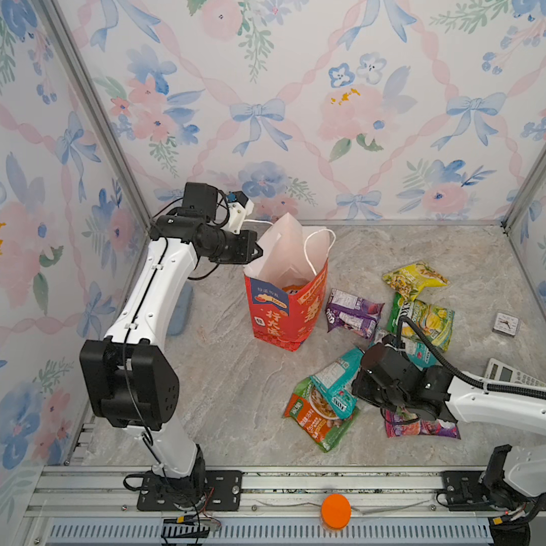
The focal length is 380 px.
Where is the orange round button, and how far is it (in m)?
(336, 511), 0.659 m
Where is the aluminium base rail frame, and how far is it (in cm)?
(281, 505), 74.2 cm
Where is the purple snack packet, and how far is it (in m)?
(355, 315), 0.971 m
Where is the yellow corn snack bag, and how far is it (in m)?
(409, 281), 1.043 m
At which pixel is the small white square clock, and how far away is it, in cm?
(504, 325), 97.2 cm
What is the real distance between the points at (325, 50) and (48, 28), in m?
0.588
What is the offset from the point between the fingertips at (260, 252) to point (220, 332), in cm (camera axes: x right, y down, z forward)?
-12.2, 20.6, 14.3
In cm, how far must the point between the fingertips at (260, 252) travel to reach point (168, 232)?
28.2
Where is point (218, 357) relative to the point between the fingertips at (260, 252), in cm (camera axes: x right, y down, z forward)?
-11.7, 25.8, 9.7
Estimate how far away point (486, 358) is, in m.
0.937
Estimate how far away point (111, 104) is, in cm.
95.4
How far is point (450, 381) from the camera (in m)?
0.596
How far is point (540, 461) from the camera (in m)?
0.573
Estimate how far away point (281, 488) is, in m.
0.767
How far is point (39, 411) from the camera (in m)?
0.762
